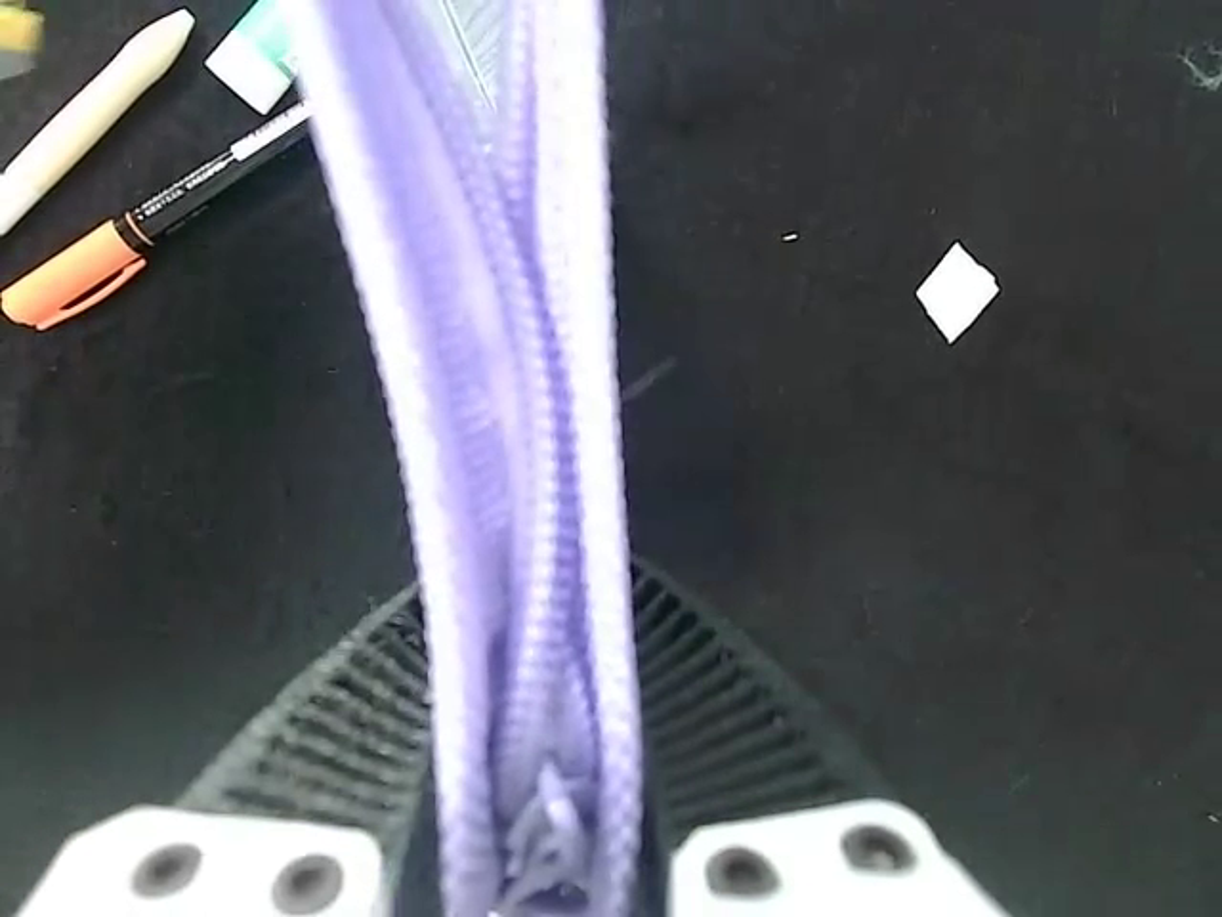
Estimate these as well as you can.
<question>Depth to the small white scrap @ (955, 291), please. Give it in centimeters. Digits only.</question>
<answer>27.3</answer>
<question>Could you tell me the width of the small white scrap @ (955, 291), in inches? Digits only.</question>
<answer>0.9</answer>
